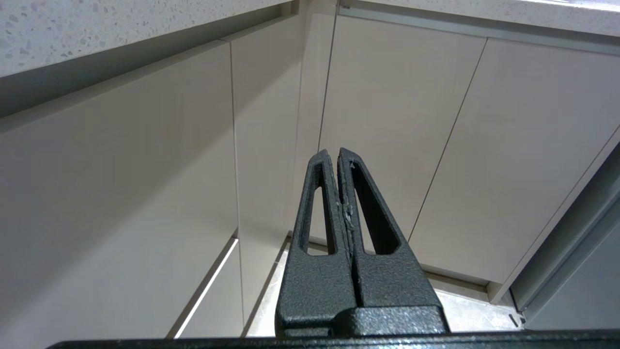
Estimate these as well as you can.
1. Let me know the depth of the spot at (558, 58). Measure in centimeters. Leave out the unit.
60.8
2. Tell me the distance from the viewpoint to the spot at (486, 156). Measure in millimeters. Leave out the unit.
765
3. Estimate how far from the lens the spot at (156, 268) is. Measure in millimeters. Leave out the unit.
348
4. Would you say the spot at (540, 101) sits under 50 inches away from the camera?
yes
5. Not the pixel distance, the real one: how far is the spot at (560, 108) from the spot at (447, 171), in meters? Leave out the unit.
0.267
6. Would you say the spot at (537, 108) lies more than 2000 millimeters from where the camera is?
no
